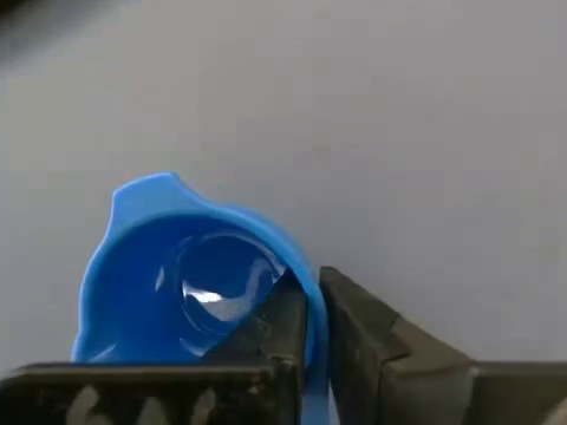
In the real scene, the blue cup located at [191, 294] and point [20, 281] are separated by 10.0 centimetres, point to point.
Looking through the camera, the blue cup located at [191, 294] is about 12.4 centimetres away.
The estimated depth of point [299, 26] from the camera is 14.7 centimetres.
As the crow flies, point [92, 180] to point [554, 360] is 19.5 centimetres.
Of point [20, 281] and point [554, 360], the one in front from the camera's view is point [554, 360].
